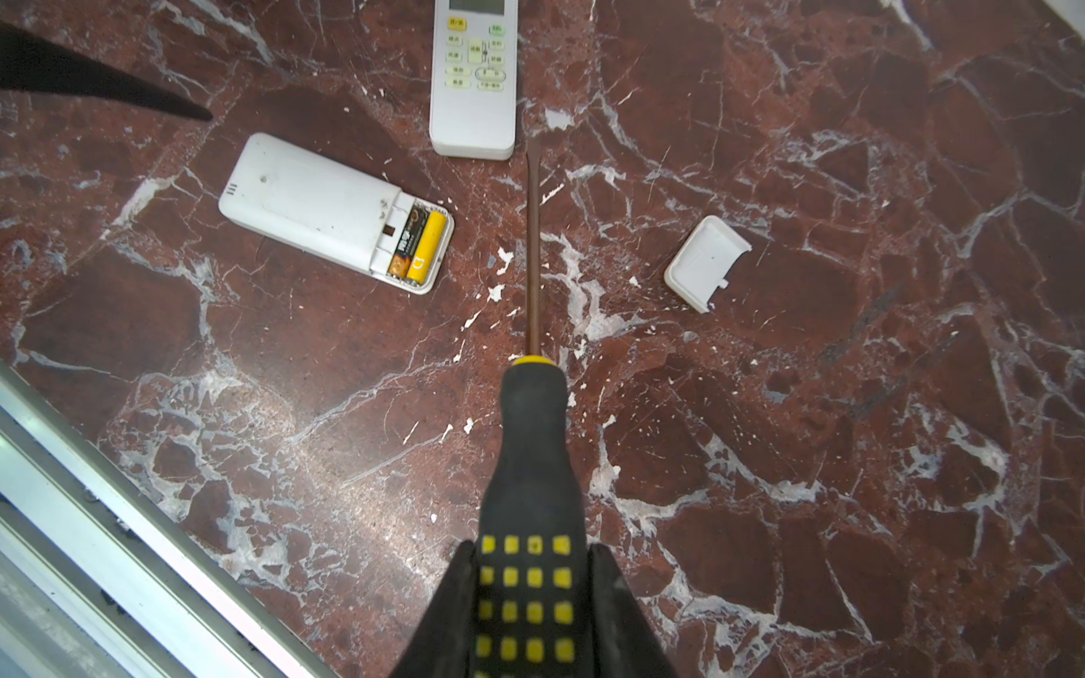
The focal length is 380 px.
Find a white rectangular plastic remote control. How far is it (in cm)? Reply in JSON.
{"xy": [472, 88], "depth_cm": 24.6}
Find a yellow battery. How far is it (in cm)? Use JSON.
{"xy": [435, 224], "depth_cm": 23.9}
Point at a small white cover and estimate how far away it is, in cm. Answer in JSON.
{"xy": [714, 248], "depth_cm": 26.5}
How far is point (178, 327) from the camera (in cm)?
23.1
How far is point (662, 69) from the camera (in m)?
0.28
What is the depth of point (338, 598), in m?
0.23
